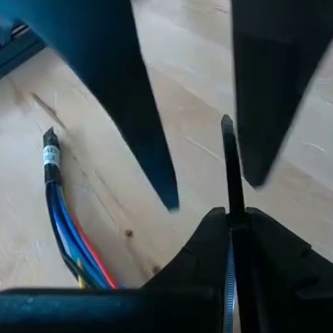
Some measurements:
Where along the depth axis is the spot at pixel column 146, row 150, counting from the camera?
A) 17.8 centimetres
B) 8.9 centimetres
B
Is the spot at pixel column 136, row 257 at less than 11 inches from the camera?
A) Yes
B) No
A
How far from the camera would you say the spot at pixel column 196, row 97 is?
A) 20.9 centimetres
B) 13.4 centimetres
A
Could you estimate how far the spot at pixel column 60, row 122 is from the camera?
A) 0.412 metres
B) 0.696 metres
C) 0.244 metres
C
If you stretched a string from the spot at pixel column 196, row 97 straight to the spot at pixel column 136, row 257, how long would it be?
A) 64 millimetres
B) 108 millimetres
B
